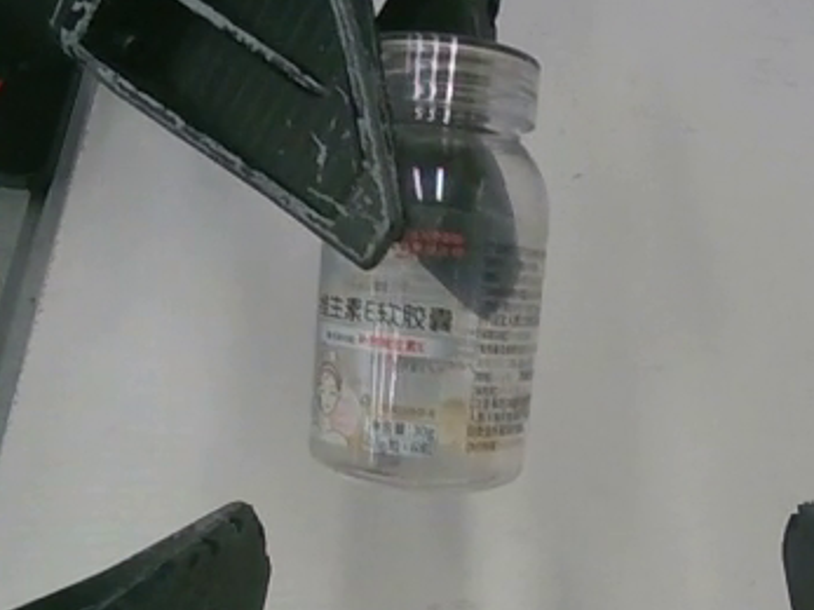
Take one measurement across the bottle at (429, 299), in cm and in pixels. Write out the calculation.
Physical size ~ 9.3 cm
Edges: (413, 487), (452, 36)
Size in pixels = sqrt((452 - 413)**2 + (487 - 36)**2) = 453 px
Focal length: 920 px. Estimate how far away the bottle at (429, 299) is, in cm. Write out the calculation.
Distance from the camera = focal length * physical size / size in pixels = 920 * 9.3 / 453 = 18.9 cm
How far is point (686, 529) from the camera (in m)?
0.433
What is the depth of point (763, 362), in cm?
49.1
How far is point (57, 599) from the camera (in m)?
0.102
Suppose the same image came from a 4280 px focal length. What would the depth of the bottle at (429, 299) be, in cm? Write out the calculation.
Distance from the camera = focal length * physical size / size in pixels = 4280 * 9.3 / 453 = 87.9 cm
